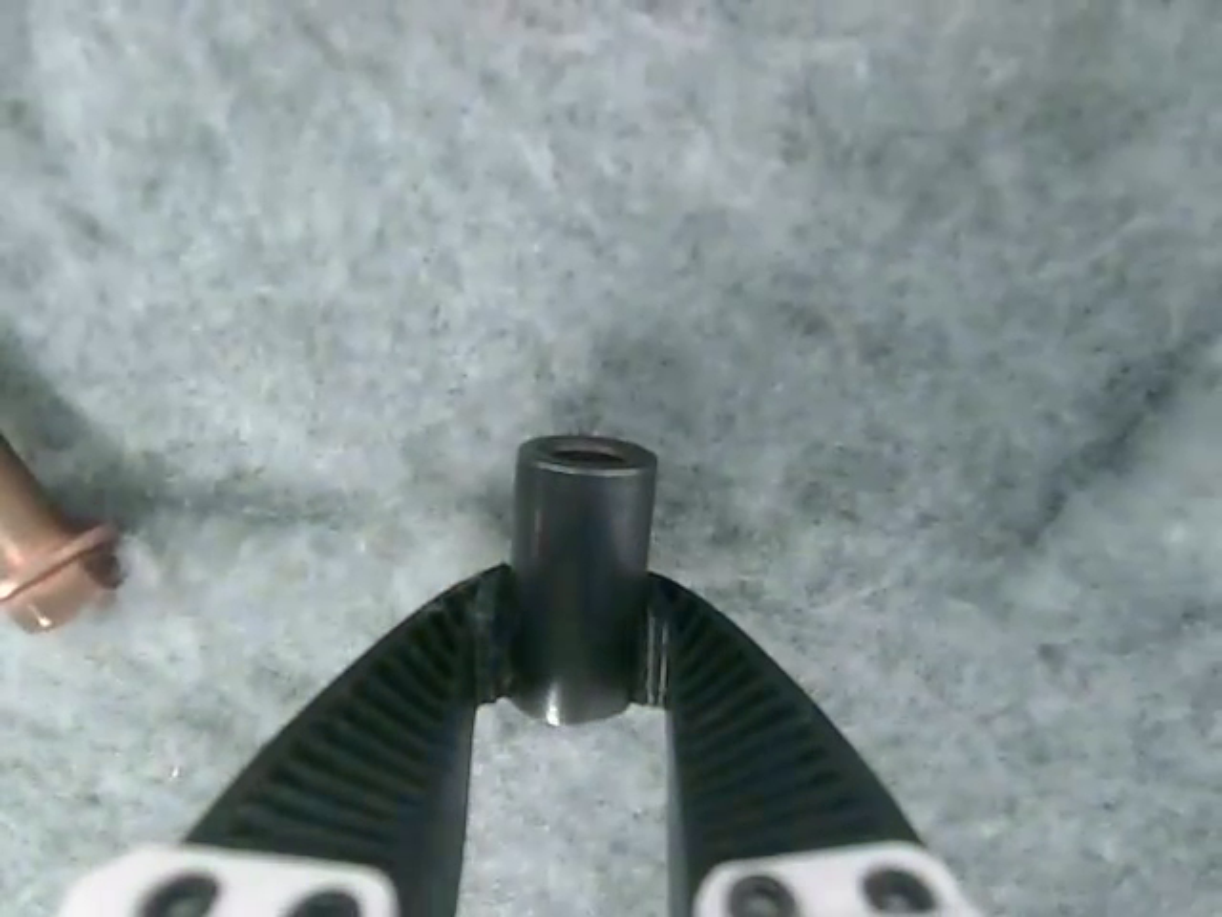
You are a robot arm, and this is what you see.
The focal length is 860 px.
Input: Range to the black sleeve (inches)?
Output: 4.2
Input: How long is the black sleeve from one end to the other (inches)?
Output: 1.5
Input: What's the grasp width for the black sleeve (inches)?
Output: 0.7
